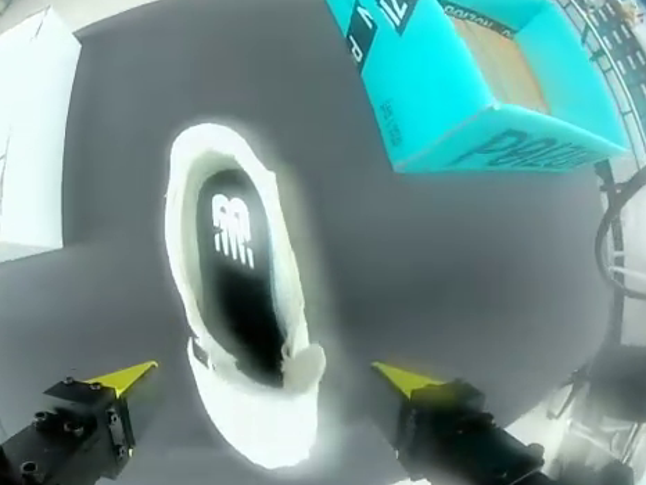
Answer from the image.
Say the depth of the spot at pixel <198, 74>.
261mm
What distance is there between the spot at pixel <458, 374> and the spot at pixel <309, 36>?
440mm
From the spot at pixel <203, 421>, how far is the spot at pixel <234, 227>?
201mm
